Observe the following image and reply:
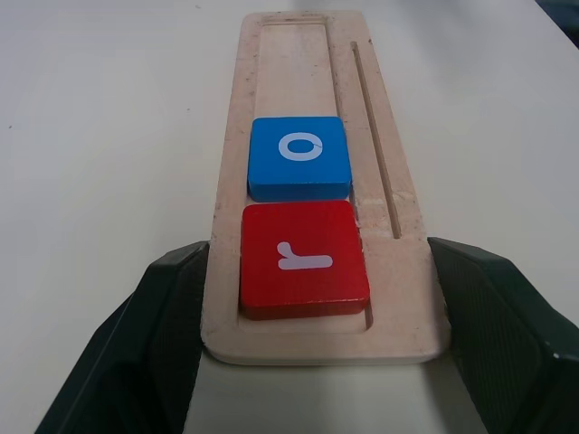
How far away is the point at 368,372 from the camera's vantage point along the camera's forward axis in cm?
8.9

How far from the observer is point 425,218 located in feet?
0.40

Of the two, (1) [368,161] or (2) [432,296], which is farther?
(1) [368,161]

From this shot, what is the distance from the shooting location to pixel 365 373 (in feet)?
0.29

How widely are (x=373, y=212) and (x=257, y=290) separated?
0.04 meters

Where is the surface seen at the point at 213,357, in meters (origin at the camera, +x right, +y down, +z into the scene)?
(-0.021, 0.035, 0.090)

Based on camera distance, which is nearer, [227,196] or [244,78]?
[227,196]

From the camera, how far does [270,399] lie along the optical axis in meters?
0.09

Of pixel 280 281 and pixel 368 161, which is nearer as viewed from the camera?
pixel 280 281

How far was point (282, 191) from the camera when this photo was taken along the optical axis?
10.8 cm

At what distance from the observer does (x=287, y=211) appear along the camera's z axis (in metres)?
0.10

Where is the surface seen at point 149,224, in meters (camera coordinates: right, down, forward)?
(-0.047, 0.002, 0.114)

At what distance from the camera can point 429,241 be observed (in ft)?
0.33

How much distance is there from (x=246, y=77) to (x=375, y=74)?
0.183 ft

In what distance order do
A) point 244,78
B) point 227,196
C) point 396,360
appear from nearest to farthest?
point 396,360
point 227,196
point 244,78

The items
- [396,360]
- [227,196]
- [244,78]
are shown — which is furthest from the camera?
[244,78]

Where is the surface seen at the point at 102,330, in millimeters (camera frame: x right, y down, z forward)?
(-35, 20, 64)

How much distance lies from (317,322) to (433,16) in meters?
0.20

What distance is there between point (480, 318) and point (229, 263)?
0.06m

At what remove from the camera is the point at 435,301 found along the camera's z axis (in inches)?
3.56

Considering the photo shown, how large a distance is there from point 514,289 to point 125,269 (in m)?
0.10

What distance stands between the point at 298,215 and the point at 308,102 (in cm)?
6.3

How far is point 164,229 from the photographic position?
11.3 centimetres
